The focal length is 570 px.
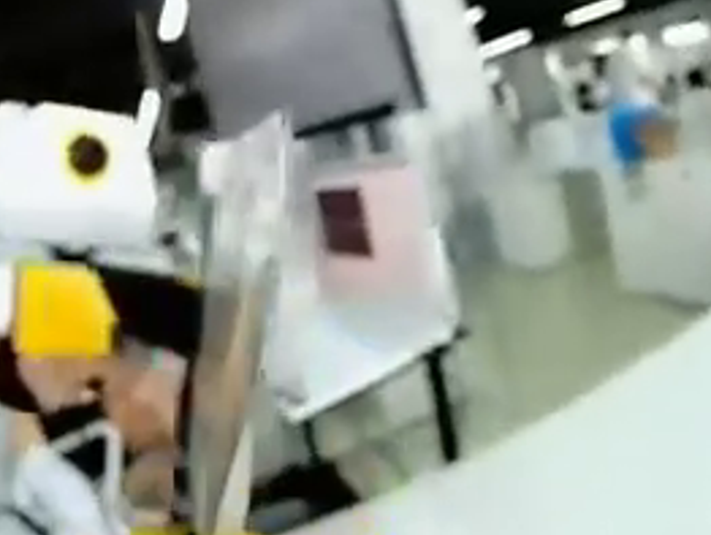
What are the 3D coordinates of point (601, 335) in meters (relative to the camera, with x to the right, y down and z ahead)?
(1.217, 0.319, 2.626)

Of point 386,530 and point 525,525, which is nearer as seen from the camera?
point 525,525

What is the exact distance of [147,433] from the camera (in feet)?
5.46

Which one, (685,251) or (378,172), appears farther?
(685,251)

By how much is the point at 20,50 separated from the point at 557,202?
12.587ft

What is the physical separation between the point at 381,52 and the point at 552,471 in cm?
50.3

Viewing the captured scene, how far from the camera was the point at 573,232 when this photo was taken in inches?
138.29

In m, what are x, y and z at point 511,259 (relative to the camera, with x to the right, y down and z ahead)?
(1.064, -0.053, 3.804)

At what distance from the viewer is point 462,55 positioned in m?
4.37

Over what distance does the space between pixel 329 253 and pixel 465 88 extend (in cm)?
377.6

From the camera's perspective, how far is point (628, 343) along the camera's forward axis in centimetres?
243.9

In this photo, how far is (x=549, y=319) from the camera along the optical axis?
2.98 meters

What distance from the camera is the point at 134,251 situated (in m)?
0.25

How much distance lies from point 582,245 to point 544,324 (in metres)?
0.83

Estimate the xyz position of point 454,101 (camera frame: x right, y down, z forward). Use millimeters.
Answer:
(808, -1256, 4307)

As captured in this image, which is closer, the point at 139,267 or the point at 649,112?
the point at 139,267

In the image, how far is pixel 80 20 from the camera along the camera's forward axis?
3405 mm

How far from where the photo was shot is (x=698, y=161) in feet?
7.43

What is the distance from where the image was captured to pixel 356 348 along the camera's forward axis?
0.80 m

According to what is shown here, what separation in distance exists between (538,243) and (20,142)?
359.5 centimetres

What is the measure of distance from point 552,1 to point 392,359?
526.8cm

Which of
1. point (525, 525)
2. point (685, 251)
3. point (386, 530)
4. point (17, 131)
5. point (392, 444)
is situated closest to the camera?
point (17, 131)

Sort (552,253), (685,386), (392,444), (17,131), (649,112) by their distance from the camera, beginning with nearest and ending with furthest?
1. (17,131)
2. (685,386)
3. (392,444)
4. (649,112)
5. (552,253)
